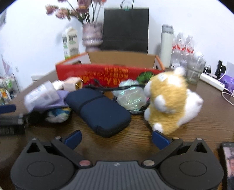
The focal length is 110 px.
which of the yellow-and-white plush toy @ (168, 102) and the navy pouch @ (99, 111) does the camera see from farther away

The navy pouch.

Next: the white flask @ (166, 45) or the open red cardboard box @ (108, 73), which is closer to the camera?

The open red cardboard box.

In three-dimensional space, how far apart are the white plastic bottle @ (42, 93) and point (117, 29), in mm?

~502 mm.

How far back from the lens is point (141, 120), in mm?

~198 mm.

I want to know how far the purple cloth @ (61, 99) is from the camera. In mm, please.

~209 mm.

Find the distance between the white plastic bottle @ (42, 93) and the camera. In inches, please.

~7.7 in.

